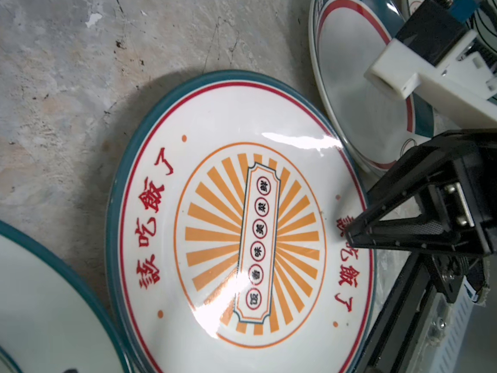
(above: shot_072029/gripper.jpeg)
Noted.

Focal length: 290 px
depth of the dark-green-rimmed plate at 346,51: 0.313 m
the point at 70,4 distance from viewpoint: 0.154 m
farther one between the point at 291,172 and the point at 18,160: The point at 291,172
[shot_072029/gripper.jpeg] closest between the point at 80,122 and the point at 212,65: The point at 80,122
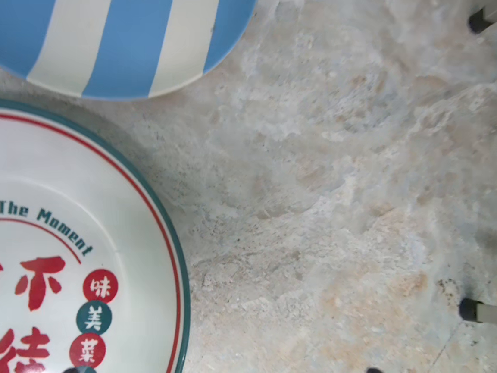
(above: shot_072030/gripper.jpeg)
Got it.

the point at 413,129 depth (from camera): 0.247 m
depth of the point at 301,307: 0.194 m
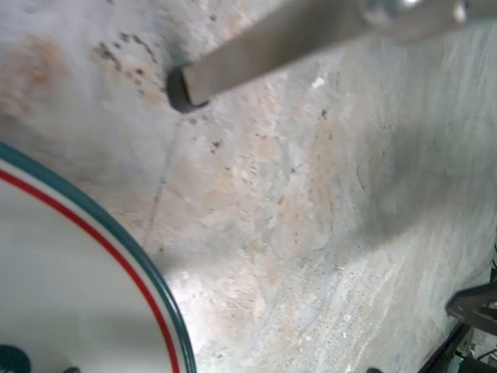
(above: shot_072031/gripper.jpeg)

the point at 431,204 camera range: 0.317 m
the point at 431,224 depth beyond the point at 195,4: 0.205 m
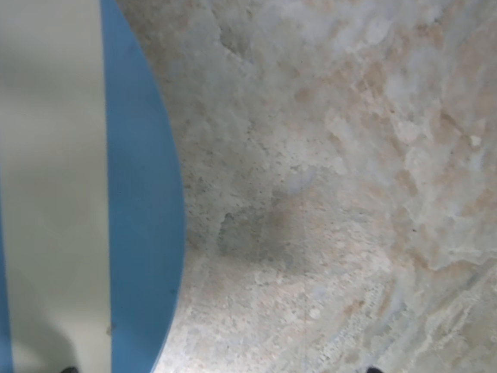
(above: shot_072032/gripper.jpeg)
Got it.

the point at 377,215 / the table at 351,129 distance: 0.041 m
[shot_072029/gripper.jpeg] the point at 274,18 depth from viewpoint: 0.257 m
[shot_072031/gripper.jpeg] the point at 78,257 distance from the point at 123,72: 0.060 m
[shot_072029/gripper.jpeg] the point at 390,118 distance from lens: 0.349 m
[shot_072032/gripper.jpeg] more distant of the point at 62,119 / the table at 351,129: The table at 351,129
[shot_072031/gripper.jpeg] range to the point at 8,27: 0.078 m
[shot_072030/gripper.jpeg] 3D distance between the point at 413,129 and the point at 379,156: 0.040 m
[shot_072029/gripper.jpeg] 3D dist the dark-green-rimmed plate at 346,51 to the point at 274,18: 0.094 m
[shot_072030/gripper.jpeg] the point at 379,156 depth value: 0.233 m
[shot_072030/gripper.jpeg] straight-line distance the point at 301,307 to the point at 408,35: 0.220 m
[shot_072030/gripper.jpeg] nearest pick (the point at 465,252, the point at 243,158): The point at 243,158
